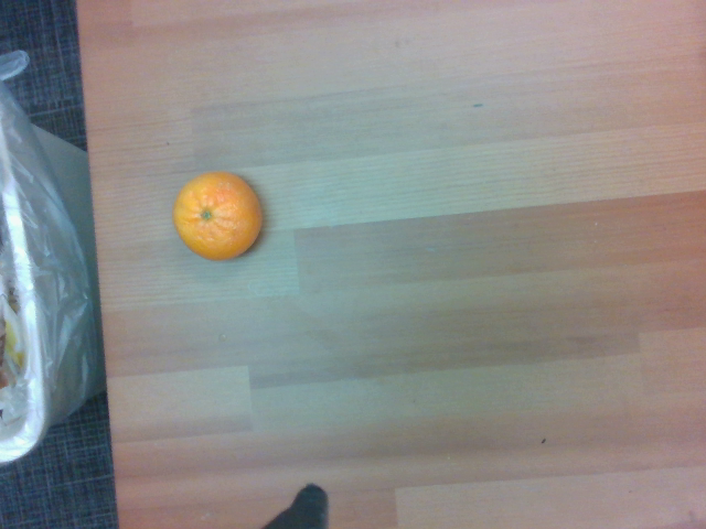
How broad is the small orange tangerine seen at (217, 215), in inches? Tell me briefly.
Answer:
To fit around the small orange tangerine seen at (217, 215), the fingers should spread 2.2 in.
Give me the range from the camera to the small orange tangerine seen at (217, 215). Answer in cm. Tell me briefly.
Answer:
The camera sees the small orange tangerine seen at (217, 215) at a depth of 40.8 cm.
